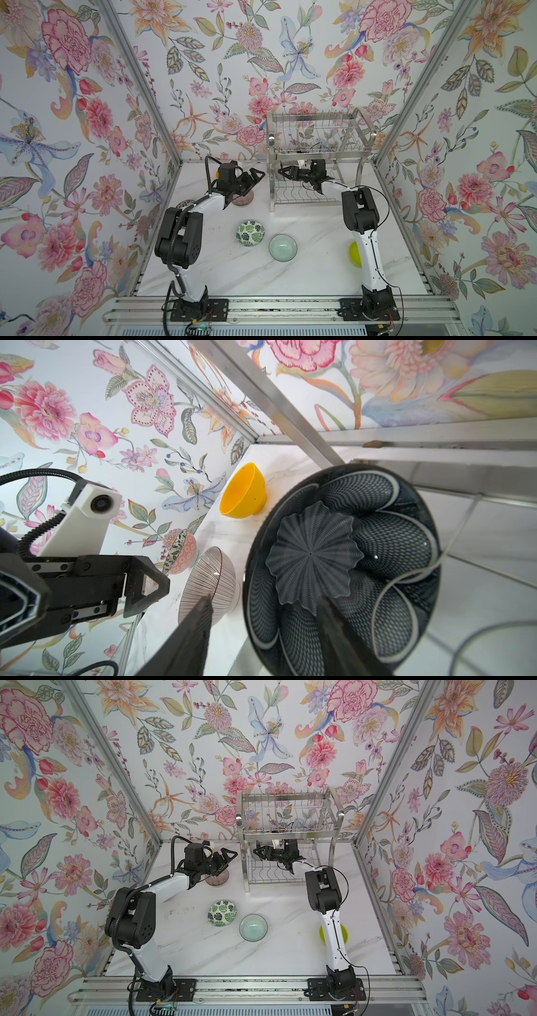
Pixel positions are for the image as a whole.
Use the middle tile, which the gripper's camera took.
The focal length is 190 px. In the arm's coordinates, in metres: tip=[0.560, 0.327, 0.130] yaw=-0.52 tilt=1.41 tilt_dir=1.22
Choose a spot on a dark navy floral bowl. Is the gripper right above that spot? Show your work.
Dark navy floral bowl: pixel (333, 557)
Spot straight below the gripper: (259, 606)
Error right in the picture: about 0.024 m
Error up in the picture: about 0.041 m
Picture right, in the arm's axes = (cos(yaw), sin(yaw)) = (cos(-0.52), sin(-0.52)) = (0.868, -0.497)
Picture up, in the arm's axes = (-sin(yaw), cos(yaw)) = (0.497, 0.868)
Move = error right * picture right + error up * picture up = 0.024 * (0.868, -0.497) + 0.041 * (0.497, 0.868) = (0.041, 0.024) m
New position = tip + move = (0.560, 0.327) + (0.041, 0.024) = (0.601, 0.351) m
Length of the move = sqrt(0.041^2 + 0.024^2) = 0.048 m
Lined up (within 0.02 m)? 0.048 >= 0.02, so no
